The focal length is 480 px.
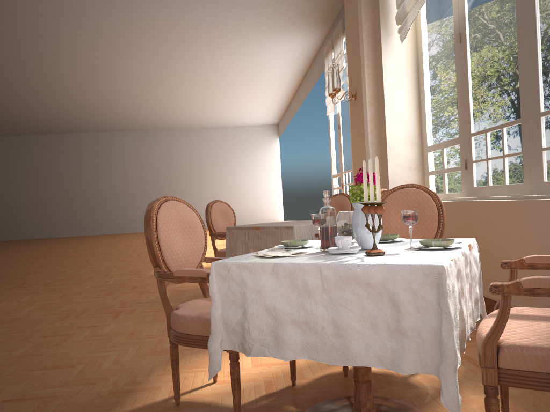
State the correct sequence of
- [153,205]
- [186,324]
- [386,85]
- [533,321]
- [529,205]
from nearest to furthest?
[533,321] < [186,324] < [153,205] < [529,205] < [386,85]

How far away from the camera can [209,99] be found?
14.0m

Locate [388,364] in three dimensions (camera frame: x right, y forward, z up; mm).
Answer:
(323, 1362, -437)

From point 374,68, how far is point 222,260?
3657 millimetres

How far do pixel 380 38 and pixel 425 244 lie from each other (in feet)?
11.4

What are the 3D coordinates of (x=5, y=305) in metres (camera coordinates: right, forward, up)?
(-2.69, 4.75, -0.94)

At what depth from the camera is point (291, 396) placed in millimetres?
2131

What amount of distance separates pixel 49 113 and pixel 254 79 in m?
6.97

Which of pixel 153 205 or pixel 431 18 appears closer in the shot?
pixel 153 205

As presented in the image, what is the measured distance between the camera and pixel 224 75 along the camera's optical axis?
11.5 m

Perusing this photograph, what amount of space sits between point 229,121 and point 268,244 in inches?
569

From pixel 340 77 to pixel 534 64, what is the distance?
4780 mm

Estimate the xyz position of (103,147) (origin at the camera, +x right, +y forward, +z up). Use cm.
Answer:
(-666, 1854, 249)

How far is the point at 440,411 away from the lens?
1896 mm

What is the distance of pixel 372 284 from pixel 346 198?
3.63m

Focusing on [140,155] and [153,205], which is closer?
[153,205]

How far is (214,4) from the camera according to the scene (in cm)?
738

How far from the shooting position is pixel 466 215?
3.50 m

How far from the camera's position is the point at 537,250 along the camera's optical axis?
270cm

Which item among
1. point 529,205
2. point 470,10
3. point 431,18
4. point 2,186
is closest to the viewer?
point 529,205

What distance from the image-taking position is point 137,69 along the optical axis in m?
10.6

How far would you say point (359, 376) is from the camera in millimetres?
1778

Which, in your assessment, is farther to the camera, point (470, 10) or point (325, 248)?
point (470, 10)
